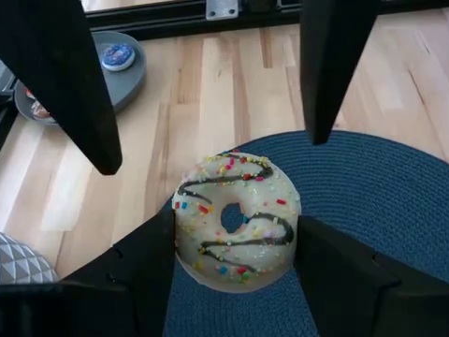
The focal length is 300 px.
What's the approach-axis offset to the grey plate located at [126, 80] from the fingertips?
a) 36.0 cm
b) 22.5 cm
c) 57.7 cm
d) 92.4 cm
a

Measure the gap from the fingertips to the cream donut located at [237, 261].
1.9 cm

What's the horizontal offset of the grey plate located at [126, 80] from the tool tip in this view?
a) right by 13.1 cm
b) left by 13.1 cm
b

